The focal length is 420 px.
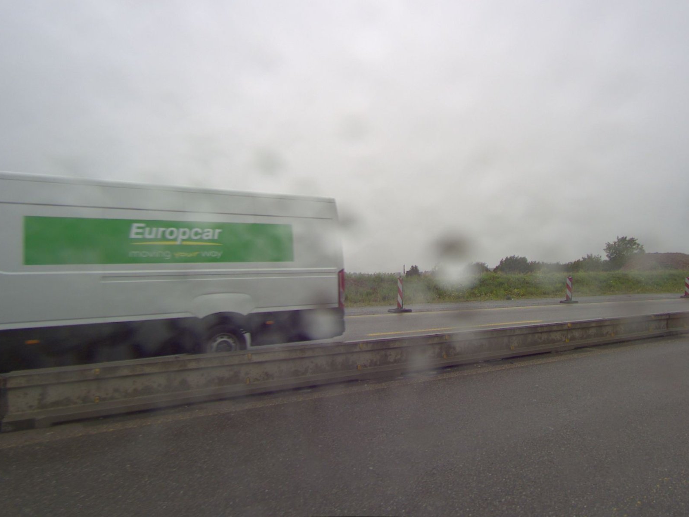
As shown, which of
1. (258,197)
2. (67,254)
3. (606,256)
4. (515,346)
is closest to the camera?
(67,254)

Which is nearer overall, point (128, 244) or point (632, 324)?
point (128, 244)

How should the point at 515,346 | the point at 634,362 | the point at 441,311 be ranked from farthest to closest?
the point at 441,311
the point at 634,362
the point at 515,346

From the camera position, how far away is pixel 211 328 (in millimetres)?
5866

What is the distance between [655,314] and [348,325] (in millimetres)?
5922

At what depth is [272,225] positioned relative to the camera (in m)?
6.48

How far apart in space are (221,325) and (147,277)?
1.13 m

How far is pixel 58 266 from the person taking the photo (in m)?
5.17

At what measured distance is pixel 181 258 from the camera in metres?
5.82

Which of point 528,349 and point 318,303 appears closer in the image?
point 318,303

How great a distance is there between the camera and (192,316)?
18.9 feet

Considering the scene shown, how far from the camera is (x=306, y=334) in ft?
21.5

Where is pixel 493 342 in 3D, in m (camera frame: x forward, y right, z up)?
(6.96, 2.48, -1.34)

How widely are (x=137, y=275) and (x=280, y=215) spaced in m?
2.13

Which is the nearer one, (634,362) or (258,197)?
(258,197)

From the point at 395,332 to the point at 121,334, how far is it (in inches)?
159

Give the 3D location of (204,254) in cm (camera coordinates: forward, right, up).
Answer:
(596, -194, 5)

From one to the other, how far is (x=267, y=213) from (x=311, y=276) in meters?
1.15

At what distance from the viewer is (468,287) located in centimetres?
2690

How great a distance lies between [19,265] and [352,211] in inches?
177

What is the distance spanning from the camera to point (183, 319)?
5.79 metres

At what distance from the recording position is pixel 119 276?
5.42m

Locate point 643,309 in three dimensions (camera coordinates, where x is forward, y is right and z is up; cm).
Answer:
(796, 576, -95)
